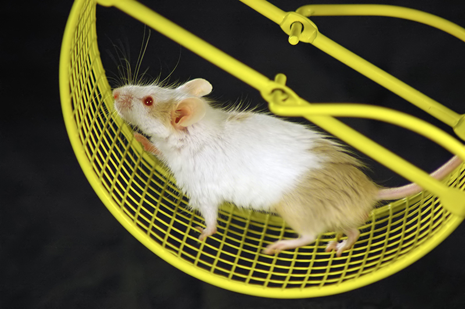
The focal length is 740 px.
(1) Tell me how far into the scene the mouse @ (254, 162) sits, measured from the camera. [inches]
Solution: 9.0 in
